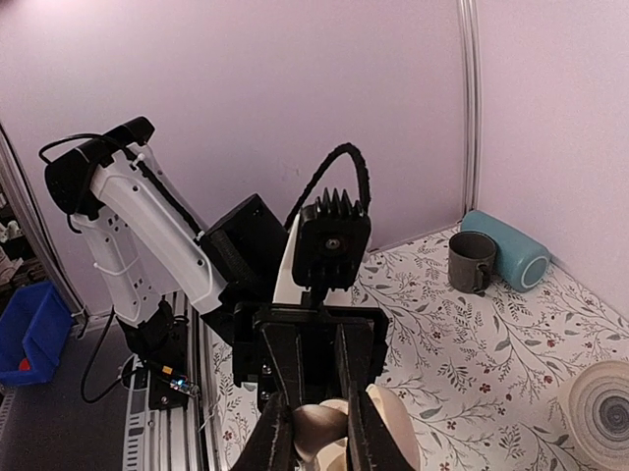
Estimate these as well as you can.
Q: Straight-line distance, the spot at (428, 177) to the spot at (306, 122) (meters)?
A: Around 0.34 meters, point to point.
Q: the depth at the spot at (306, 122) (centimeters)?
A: I'd estimate 63 centimeters.
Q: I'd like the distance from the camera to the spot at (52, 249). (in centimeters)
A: Somewhere near 58 centimeters.
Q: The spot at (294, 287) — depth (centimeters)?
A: Close to 21 centimeters.
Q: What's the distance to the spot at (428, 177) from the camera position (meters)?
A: It's 0.78 meters away.
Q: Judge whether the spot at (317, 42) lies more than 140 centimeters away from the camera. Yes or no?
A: no
